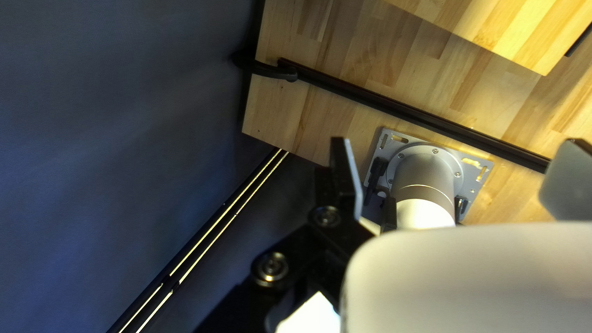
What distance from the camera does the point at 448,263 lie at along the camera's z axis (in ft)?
0.227

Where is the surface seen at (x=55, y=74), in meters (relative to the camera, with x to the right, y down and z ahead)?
(-0.212, -0.082, 0.316)

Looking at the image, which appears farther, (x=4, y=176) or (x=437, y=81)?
(x=437, y=81)

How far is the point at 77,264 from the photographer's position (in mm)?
445

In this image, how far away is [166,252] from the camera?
67.0 centimetres

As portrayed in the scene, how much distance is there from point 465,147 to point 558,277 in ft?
1.836

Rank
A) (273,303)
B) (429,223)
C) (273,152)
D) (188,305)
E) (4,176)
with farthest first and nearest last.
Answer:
(273,152)
(188,305)
(429,223)
(4,176)
(273,303)

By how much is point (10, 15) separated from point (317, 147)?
1.619 feet

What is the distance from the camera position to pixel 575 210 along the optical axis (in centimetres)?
13.0

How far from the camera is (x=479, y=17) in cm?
35.4

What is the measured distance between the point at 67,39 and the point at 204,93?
10.26 inches

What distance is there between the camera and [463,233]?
76 mm

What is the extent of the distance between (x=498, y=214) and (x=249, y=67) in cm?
49.5

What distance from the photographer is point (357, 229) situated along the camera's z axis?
9.7 cm

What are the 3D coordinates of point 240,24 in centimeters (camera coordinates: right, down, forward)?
(-9.2, -23.5, 58.8)

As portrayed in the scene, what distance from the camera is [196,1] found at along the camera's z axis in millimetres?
457

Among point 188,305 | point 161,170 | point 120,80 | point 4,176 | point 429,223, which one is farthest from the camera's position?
point 188,305

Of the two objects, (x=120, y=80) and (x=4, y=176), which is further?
(x=120, y=80)

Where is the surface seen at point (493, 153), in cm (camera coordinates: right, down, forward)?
(31.0, -2.1, 55.6)

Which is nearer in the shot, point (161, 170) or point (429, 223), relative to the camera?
point (429, 223)

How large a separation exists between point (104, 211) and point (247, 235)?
418mm

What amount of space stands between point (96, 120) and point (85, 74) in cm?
5.4

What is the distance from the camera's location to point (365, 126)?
2.049ft
